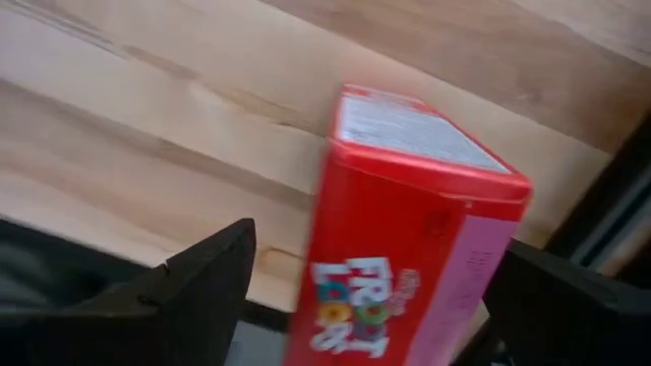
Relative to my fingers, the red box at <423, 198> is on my right.
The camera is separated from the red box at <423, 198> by eight centimetres.
